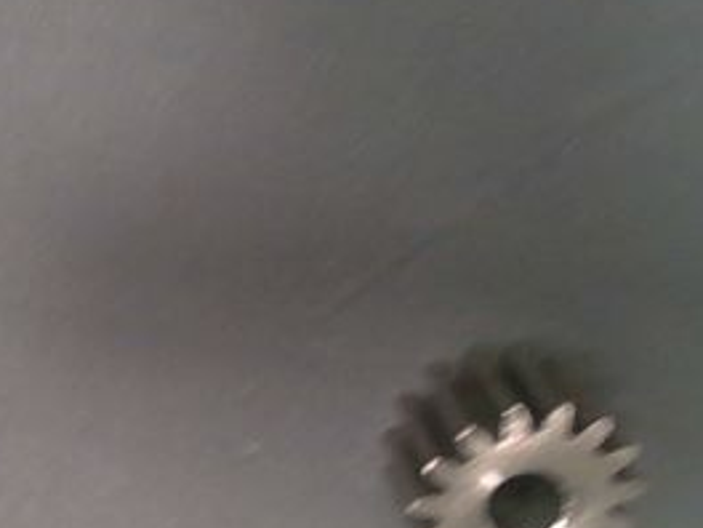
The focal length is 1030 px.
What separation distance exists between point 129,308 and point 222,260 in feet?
0.066

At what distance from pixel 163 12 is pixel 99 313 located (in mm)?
57

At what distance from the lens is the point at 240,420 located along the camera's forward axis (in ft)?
0.675

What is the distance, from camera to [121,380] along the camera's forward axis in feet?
0.647

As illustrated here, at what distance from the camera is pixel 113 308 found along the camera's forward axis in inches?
7.56

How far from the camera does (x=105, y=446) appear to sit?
0.200m

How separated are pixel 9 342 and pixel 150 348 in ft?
0.090

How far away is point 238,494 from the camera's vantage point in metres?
0.211

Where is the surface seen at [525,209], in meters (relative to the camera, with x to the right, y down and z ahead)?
(0.032, -0.010, 0.203)

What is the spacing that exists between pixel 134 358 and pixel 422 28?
0.266 feet

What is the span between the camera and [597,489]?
0.199 metres

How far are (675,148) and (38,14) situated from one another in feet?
0.391

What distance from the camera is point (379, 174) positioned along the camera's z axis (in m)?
0.194

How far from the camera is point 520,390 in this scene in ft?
0.682

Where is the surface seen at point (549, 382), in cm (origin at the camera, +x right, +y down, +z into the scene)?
(3.8, 2.3, 20.8)

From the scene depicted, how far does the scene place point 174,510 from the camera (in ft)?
0.685

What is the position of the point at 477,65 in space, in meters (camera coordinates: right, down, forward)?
(0.021, -0.035, 0.191)

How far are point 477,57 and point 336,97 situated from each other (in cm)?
2.6
